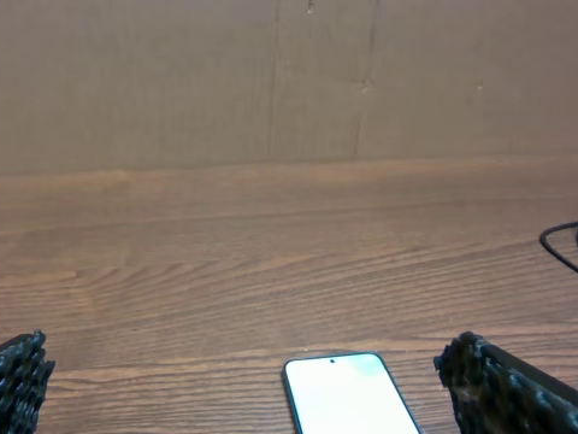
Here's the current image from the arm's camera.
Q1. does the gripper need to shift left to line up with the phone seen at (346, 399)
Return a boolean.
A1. false

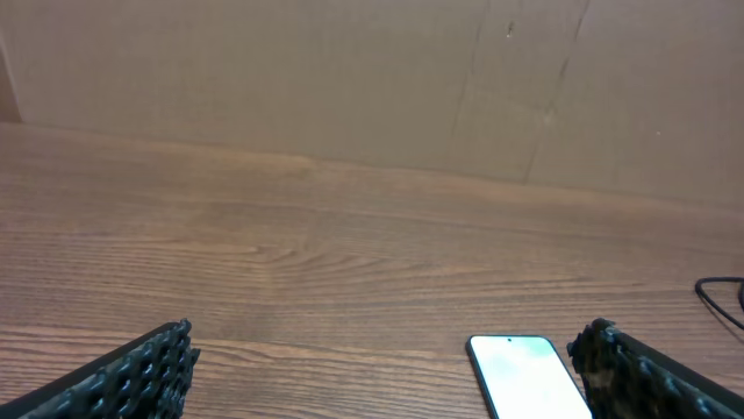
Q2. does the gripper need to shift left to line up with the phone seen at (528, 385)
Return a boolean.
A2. false

